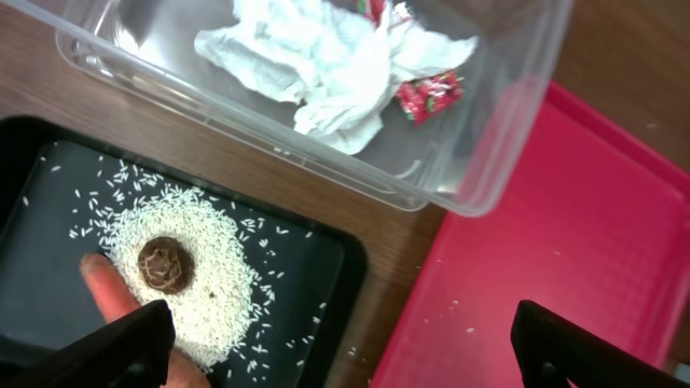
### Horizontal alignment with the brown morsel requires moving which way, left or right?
Left.

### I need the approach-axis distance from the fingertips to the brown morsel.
13.1 cm.

